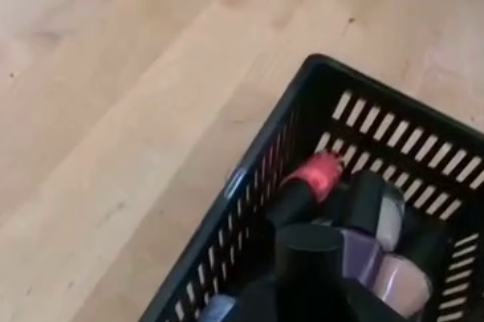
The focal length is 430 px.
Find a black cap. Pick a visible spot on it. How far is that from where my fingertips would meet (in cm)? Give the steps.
Where the fingertips would meet: at (308, 294), depth ~ 11.0 cm
Black cap: at (308, 243), depth ~ 9.1 cm
Ahead = object depth - fingertip depth = 9.1 - 11.0 = -1.9 cm
Right of the fingertips ~ -0.2 cm
Down from the fingertips ~ -1.4 cm
Distance = sqrt(ahead**2 + right**2 + down**2) = sqrt((-1.9)**2 + (-0.2)**2 + (-1.4)**2) = 2.4 cm
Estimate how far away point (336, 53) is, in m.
0.266
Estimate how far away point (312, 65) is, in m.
0.174
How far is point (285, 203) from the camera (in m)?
0.172
